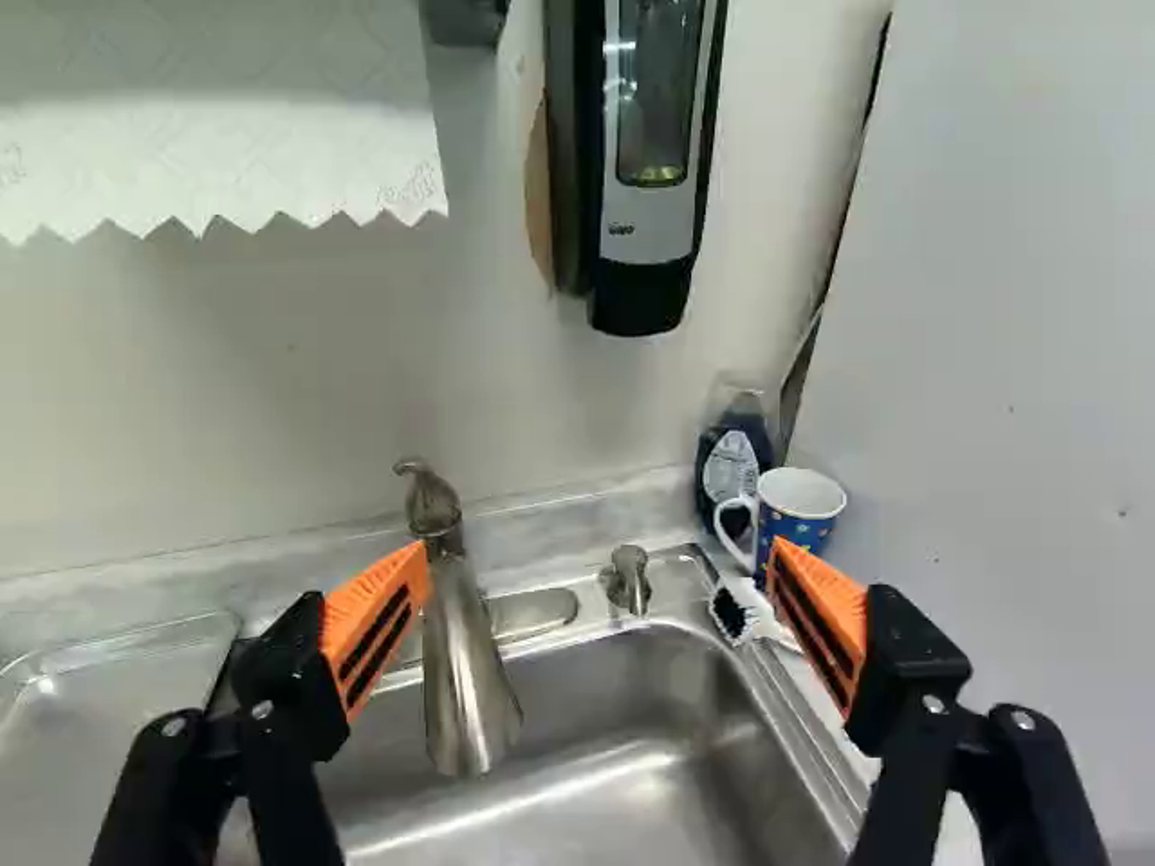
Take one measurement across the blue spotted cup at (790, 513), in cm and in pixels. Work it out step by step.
Actual size ~ 14.0 cm
Opposite edges: (731, 554), (835, 483)
Size in the image = sqrt((835 - 731)**2 + (554 - 483)**2) = 126 px
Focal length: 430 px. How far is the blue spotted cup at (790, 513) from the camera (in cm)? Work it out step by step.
Depth = focal length * actual size / size in the image = 430 * 14.0 / 126 = 47.8 cm
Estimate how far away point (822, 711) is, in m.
0.399
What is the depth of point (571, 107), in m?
0.296
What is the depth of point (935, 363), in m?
0.343
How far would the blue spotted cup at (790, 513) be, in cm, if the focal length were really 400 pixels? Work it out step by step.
Depth = focal length * actual size / size in the image = 400 * 14.0 / 126 = 44.4 cm
